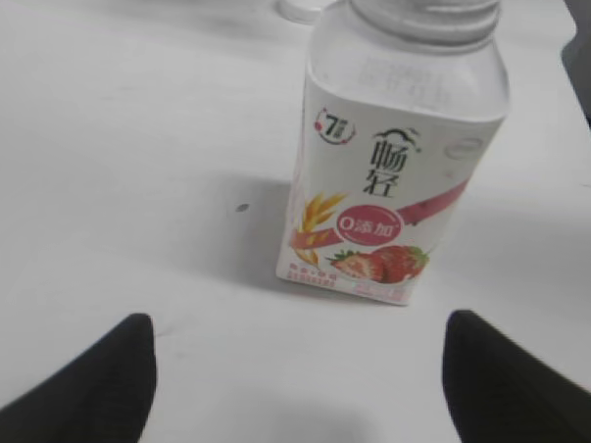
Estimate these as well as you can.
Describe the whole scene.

A white bottle with Chinese text and pictures of strawberries and grain on its label stands on a pale, smooth surface. Part of a round white object shows at the top edge behind it. Two dark, blurry gripper fingers reach in from the lower corners.

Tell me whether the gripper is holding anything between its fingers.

No, it isn't holding anything.

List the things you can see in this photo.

A white bottle with a printed label, part of a round white object behind it, and two dark gripper fingers over a pale surface.

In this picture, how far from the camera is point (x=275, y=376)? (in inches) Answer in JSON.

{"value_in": 6.5}

